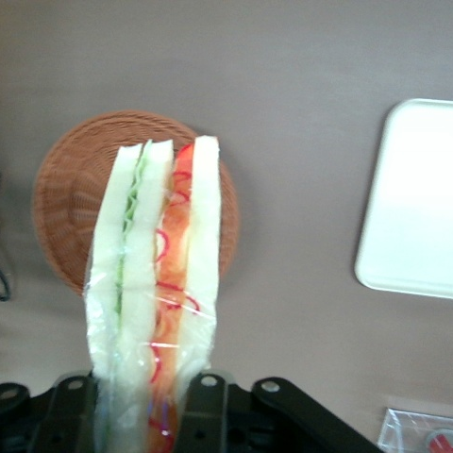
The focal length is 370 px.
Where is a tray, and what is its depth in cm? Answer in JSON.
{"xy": [432, 203], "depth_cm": 50.4}
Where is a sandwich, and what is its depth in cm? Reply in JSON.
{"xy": [154, 283], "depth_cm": 13.9}
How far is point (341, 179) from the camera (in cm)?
51.3
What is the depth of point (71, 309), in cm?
62.5
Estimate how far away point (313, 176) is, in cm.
51.7
